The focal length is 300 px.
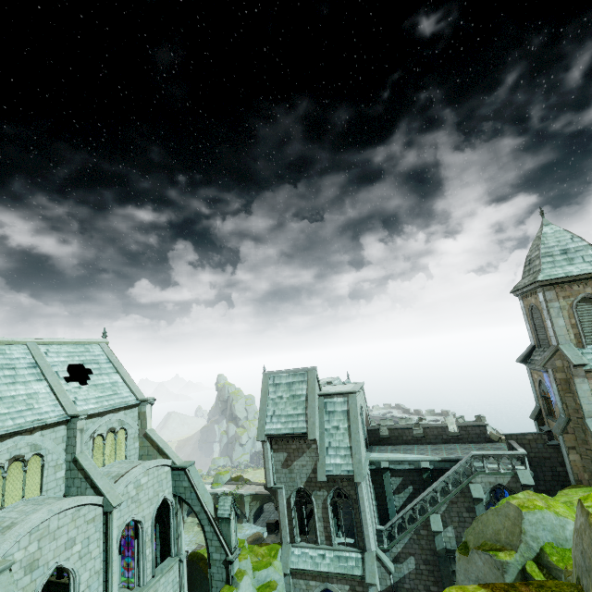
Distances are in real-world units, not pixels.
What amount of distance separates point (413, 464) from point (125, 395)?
2513 cm

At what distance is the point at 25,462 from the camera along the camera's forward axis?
17.5 metres

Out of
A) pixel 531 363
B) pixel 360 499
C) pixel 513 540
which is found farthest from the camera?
pixel 531 363

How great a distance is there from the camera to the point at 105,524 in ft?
58.1

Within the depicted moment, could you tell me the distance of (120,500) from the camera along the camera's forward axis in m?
18.1

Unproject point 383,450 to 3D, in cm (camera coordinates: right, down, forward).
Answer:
(834, 1478, 2823)

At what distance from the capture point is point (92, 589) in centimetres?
1667

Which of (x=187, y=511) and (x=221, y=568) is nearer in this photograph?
(x=221, y=568)

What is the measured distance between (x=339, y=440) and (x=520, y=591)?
2112 cm

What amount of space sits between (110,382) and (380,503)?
2555 cm

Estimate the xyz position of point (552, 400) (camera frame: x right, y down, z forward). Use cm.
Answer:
(1955, 793, 2255)

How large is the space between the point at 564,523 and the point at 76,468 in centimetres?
2570

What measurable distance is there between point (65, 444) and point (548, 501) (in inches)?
1056

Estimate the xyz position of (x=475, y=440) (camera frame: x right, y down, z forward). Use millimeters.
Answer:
(16544, 13312, 27219)

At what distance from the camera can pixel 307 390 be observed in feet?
89.7

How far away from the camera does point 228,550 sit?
822 inches

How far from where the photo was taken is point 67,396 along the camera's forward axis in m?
21.0

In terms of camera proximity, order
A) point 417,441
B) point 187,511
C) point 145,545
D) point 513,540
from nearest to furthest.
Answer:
1. point 513,540
2. point 145,545
3. point 417,441
4. point 187,511

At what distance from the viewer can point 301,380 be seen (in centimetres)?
2806

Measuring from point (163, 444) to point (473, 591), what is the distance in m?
24.3

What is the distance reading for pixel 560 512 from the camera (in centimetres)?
1150

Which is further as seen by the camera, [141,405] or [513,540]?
[141,405]

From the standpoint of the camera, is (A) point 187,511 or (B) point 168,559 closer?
(B) point 168,559
